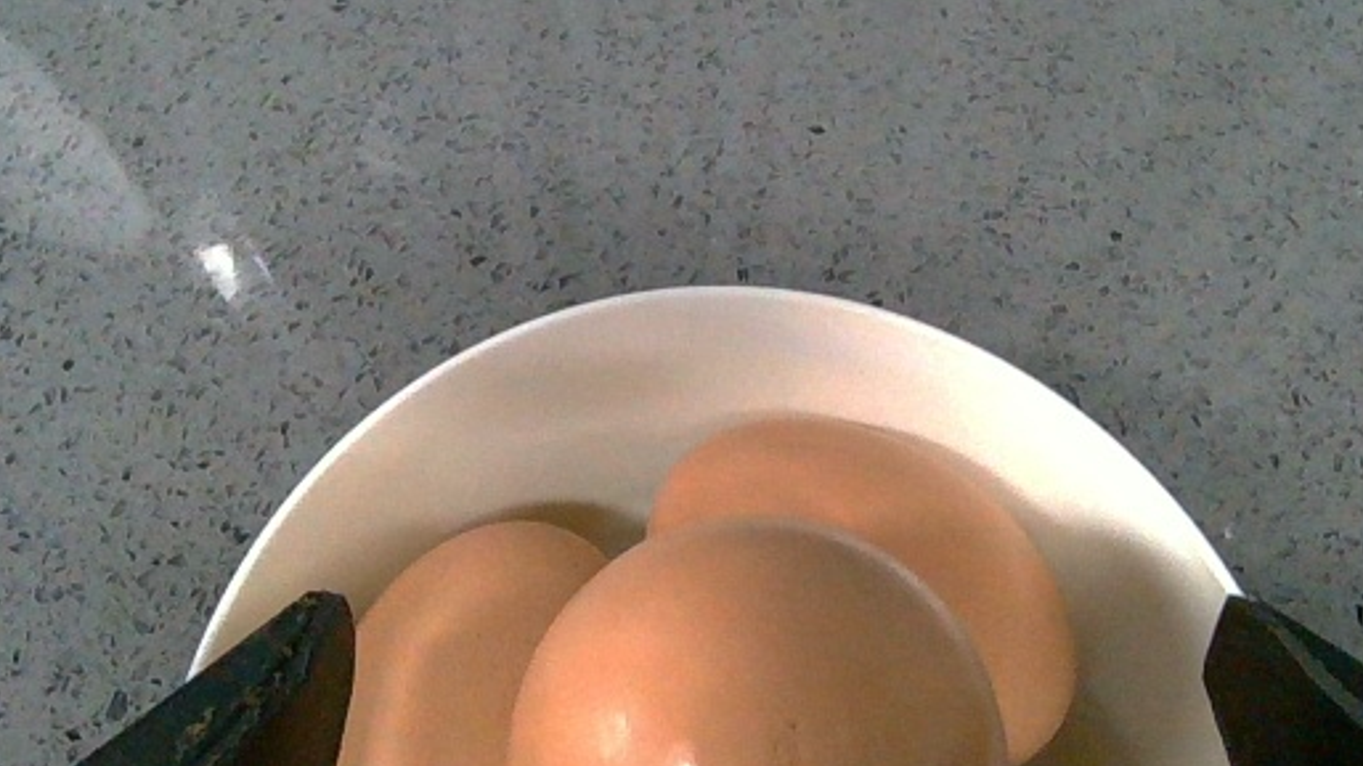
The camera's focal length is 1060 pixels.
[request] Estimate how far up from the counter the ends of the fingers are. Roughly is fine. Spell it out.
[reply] sixty-one millimetres
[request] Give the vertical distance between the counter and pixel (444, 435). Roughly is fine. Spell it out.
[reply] forty-four millimetres
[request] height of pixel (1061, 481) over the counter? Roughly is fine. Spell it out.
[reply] forty-three millimetres
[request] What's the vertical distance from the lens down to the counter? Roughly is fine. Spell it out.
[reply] one hundred fifty-nine millimetres
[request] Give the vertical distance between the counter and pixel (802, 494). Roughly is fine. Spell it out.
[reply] forty-three millimetres
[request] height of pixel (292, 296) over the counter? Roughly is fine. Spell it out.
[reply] zero millimetres
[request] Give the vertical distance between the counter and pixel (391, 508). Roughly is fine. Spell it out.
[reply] forty-one millimetres
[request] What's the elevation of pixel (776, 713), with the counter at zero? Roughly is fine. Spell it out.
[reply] seventy-six millimetres
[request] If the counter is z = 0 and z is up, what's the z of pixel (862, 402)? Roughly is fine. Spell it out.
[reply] forty-two millimetres
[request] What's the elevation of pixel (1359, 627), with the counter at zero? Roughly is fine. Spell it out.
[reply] zero millimetres
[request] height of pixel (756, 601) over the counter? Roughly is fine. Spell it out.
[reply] seventy-five millimetres
